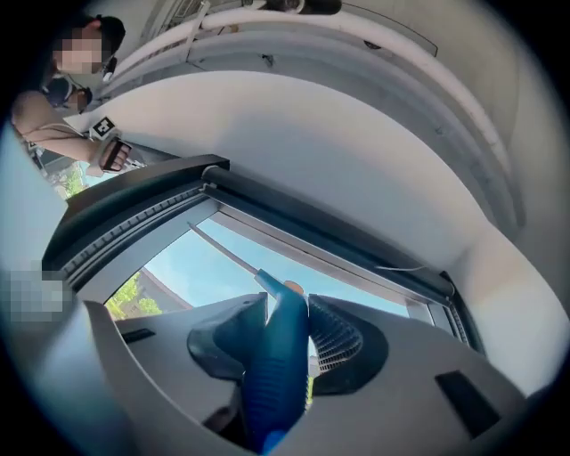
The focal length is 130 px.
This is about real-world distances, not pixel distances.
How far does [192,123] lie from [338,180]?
1.221 feet

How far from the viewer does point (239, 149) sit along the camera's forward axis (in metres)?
0.254

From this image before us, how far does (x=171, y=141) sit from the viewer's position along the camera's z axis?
0.280 m

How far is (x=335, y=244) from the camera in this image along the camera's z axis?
191mm

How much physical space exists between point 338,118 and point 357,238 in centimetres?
20.5

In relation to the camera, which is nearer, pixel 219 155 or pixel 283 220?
pixel 283 220

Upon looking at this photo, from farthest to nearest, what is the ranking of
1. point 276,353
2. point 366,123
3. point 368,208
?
point 368,208 > point 366,123 > point 276,353

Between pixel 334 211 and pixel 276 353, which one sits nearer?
pixel 276 353

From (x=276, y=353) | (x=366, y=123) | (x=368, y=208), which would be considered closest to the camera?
(x=276, y=353)

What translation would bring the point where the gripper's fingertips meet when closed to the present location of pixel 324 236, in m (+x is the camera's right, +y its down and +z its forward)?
(0.066, -0.040, 0.088)

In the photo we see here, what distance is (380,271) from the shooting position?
0.598 ft

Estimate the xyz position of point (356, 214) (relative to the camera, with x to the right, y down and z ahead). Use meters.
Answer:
(0.147, -0.028, 0.254)

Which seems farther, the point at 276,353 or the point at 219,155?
the point at 219,155

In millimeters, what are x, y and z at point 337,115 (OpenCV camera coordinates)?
(90, -192, 180)

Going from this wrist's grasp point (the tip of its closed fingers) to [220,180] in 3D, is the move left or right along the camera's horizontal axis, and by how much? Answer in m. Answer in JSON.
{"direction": "left", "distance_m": 0.100}

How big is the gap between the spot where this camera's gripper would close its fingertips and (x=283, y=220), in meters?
0.111

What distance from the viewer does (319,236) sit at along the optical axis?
193 mm

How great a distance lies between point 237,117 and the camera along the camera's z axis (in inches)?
8.69

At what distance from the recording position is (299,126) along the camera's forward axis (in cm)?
20.7

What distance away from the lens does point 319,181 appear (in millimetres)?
245

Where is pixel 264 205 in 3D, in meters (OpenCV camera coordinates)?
(-0.030, -0.034, 0.198)

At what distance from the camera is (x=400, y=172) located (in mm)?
191

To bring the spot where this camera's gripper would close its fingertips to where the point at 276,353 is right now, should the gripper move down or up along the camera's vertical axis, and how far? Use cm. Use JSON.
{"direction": "down", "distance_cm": 2.3}

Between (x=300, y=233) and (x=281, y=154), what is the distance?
15.9cm

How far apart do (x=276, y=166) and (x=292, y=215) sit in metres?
0.124

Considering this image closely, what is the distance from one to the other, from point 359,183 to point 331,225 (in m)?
0.109

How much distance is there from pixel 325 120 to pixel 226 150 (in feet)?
0.695
